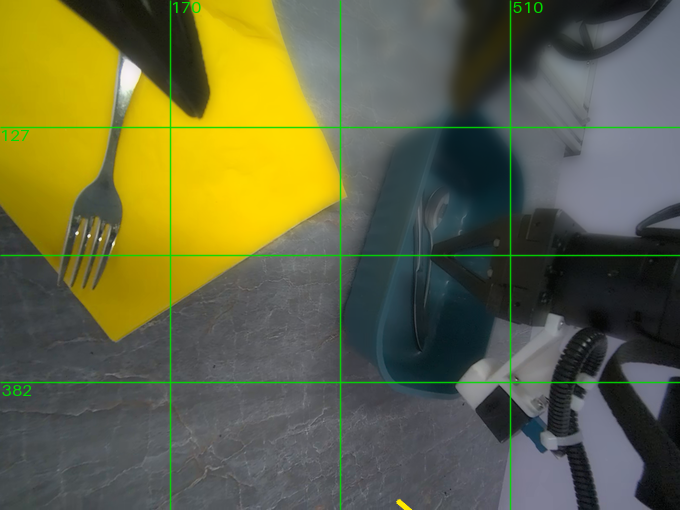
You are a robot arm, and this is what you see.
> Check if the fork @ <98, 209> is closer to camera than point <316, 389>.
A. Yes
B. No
A
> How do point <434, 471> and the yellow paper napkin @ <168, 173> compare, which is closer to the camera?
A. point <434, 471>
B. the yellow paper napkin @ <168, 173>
B
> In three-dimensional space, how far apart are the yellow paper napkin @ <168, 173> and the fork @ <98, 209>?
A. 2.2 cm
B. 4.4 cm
B
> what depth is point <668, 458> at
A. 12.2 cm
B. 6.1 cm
A
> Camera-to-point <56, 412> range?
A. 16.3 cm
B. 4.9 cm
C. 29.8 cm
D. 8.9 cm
A
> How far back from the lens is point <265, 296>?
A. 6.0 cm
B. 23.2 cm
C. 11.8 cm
B
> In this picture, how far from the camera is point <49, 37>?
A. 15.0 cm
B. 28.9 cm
A
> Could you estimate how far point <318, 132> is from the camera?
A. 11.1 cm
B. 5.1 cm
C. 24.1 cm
C
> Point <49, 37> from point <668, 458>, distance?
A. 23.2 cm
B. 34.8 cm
B
